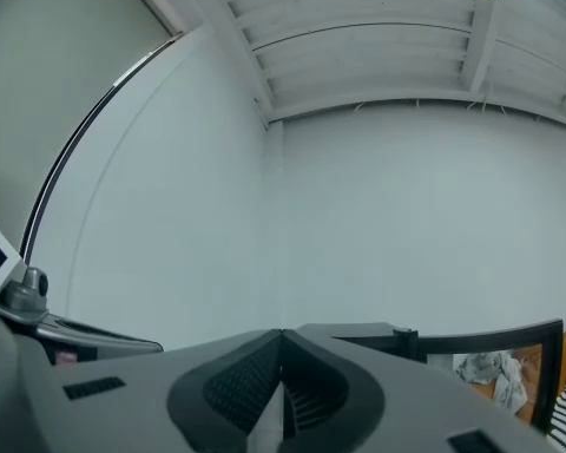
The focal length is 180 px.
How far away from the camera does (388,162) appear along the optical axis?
3.481ft

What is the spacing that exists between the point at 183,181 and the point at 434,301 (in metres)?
1.276

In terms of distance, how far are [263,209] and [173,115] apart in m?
0.758

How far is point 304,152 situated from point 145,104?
107.1 cm

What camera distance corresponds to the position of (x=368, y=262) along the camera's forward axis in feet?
2.920

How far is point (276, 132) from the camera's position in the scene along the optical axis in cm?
144.3

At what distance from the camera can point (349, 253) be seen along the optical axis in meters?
0.946

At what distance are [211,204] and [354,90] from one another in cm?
139.8

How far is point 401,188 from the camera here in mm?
970

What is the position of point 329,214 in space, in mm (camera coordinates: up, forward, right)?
(79, 1076, 285)

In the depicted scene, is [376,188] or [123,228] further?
[376,188]

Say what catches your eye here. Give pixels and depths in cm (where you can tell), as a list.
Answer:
- cabinet [363, 336]: 40.2 cm
- door [500, 354]

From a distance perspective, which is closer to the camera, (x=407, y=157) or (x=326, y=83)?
(x=407, y=157)

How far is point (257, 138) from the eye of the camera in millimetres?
1292

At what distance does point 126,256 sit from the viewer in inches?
15.54

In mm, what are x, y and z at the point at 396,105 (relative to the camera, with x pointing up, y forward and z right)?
(1044, 1214, 941)

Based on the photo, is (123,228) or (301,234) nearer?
(123,228)

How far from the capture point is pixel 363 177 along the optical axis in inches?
42.66
